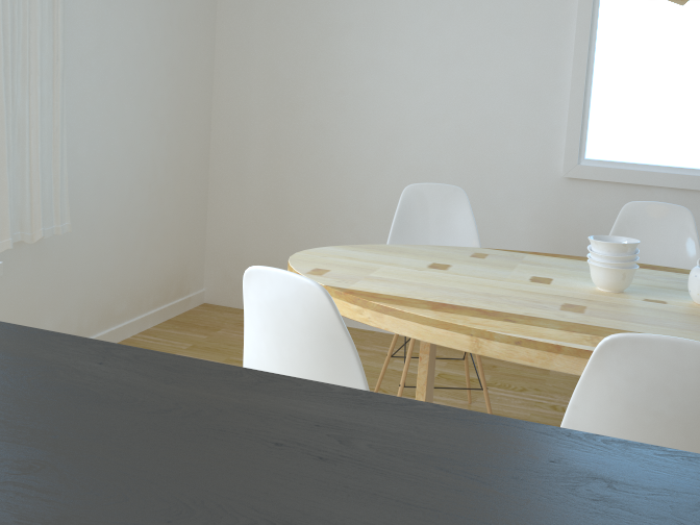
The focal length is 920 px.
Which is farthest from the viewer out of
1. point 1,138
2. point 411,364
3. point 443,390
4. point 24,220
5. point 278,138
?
point 278,138

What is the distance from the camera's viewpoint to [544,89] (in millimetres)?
4332

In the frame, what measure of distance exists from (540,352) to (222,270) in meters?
3.05

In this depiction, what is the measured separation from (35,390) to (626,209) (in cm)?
296

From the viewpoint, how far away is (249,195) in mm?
4941

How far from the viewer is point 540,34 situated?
169 inches

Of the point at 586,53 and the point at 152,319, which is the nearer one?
the point at 586,53

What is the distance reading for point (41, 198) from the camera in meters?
3.47

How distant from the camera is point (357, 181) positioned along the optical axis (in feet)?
15.5

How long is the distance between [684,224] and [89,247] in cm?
248

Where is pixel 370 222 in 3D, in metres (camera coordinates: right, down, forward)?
(0.10, -0.21, 4.74)

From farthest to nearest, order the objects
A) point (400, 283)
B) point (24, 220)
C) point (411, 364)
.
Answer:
point (411, 364) → point (24, 220) → point (400, 283)

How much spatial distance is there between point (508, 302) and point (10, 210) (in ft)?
6.04

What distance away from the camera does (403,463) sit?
981mm

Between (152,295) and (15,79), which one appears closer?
(15,79)

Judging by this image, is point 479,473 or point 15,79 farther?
point 15,79

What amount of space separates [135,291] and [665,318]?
269 cm

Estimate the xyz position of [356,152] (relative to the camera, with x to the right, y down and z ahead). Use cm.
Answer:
(3, -56, 470)

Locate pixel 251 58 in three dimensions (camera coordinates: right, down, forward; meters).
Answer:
(-0.52, -1.08, 4.80)

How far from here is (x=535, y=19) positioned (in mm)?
4283

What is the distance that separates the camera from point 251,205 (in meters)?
4.95

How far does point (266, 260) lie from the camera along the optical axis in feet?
16.3

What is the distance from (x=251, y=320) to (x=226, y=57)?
9.74ft
